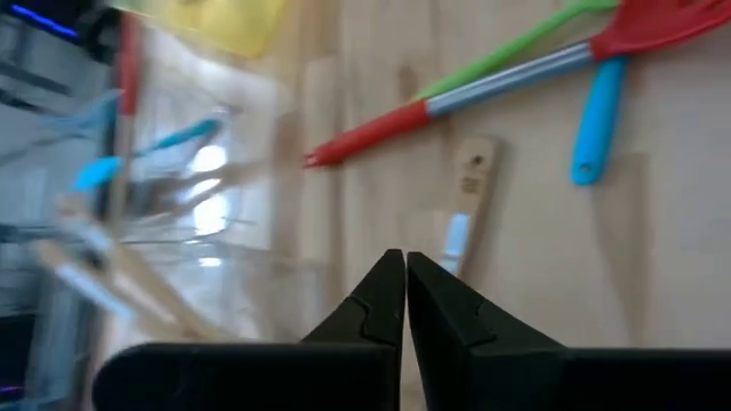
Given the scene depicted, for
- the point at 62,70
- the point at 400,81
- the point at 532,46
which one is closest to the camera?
the point at 532,46

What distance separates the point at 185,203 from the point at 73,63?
10.704 feet

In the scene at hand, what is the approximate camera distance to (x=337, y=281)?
0.313 m

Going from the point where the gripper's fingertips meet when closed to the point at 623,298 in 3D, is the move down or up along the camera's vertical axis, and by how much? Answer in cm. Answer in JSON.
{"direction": "down", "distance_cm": 3.3}

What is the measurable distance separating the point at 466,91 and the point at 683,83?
12.6cm

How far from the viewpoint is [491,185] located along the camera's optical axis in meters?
0.261

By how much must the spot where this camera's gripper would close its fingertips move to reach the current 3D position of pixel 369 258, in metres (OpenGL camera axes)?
(-0.009, -0.021, -0.192)

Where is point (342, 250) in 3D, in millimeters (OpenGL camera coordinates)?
(-22, -36, -317)

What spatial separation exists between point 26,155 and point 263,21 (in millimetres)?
3340

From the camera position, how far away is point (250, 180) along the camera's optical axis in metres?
0.392

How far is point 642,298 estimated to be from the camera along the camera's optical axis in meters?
0.207

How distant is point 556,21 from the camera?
0.251 metres

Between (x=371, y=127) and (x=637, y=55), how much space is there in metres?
0.184

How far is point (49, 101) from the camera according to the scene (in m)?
2.755

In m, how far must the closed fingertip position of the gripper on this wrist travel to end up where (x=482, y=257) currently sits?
0.163

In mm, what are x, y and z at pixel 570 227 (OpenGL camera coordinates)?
(128, -12, -232)

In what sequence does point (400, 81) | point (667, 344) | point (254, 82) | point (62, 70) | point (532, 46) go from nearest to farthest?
point (667, 344), point (532, 46), point (400, 81), point (254, 82), point (62, 70)

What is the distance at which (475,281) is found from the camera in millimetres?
256

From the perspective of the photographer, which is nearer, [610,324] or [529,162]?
[610,324]

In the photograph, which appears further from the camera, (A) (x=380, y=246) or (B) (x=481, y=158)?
(A) (x=380, y=246)

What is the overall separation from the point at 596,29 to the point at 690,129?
87mm

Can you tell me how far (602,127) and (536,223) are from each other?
0.070 meters

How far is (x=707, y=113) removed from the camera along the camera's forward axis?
0.207m

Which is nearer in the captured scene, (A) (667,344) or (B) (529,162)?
(A) (667,344)

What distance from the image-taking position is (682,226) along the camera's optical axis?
20.4 cm

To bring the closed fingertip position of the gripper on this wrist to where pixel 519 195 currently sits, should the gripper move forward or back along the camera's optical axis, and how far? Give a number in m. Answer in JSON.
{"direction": "forward", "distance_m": 0.141}

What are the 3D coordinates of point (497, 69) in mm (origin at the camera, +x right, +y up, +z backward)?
(96, 103, -272)
